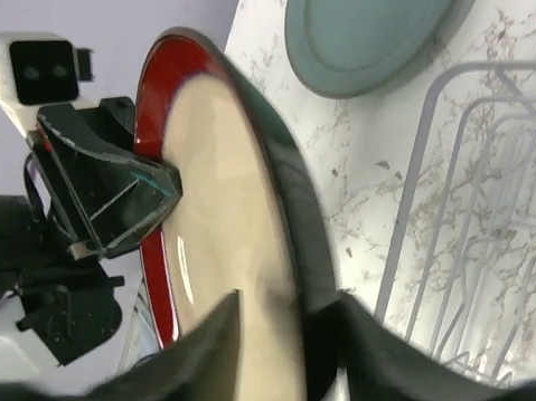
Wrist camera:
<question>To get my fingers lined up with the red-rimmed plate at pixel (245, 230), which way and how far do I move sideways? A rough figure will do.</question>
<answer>2 centimetres to the left</answer>
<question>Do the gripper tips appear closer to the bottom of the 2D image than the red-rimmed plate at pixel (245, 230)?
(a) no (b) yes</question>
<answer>b</answer>
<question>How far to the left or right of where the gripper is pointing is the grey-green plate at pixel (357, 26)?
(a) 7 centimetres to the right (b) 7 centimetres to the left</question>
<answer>a</answer>
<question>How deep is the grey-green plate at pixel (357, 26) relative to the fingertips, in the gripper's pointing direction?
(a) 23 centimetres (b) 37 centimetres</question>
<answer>b</answer>
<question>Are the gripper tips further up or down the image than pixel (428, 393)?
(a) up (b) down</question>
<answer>a</answer>
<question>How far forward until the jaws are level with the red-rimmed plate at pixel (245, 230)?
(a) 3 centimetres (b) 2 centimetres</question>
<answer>a</answer>
